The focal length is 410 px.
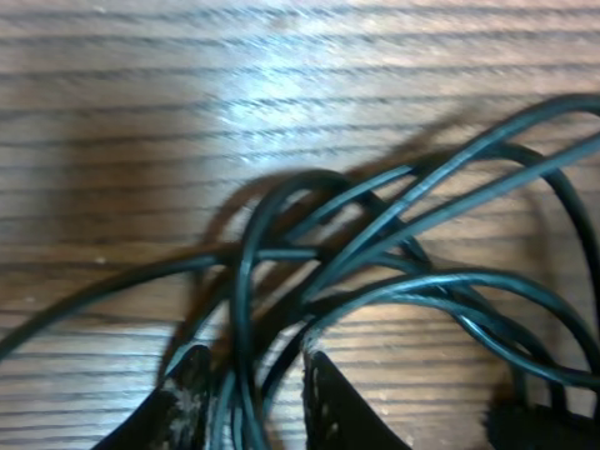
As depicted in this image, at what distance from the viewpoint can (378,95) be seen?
0.367 ft

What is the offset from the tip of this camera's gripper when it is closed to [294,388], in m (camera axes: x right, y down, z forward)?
(0.008, 0.015, 0.027)

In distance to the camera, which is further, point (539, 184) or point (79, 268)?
point (539, 184)

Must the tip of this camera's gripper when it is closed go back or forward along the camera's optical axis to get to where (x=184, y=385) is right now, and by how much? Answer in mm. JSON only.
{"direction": "back", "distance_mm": 23}

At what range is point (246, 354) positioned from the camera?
4.24 inches

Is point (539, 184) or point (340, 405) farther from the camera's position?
point (539, 184)

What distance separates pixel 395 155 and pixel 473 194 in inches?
1.12

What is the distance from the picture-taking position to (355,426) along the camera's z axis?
6.1 centimetres

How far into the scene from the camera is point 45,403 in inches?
3.93

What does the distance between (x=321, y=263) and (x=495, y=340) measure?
0.064 m

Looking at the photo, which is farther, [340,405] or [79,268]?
[79,268]

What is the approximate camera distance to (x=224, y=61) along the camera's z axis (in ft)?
0.321

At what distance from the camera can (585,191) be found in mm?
141

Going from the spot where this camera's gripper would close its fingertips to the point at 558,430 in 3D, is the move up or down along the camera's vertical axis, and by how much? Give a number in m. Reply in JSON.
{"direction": "down", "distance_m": 0.029}

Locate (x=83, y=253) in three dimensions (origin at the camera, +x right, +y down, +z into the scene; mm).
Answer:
(-54, 7, 96)

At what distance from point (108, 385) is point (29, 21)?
0.297 ft

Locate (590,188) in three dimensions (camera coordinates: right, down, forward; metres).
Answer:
(0.095, -0.012, 0.142)

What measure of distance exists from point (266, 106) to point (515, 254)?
0.094 metres

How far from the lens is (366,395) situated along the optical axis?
131 millimetres

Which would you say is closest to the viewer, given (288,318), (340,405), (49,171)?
(340,405)

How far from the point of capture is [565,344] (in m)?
0.153

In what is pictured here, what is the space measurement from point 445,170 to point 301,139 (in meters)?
0.042

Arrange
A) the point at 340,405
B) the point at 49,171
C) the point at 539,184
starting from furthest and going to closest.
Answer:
the point at 539,184 > the point at 49,171 > the point at 340,405

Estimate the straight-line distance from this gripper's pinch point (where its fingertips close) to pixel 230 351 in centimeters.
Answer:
2.0

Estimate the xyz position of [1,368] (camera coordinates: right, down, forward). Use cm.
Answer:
(-7.5, 3.6, 9.5)

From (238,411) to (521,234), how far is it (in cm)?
10.4

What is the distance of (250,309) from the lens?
108 mm
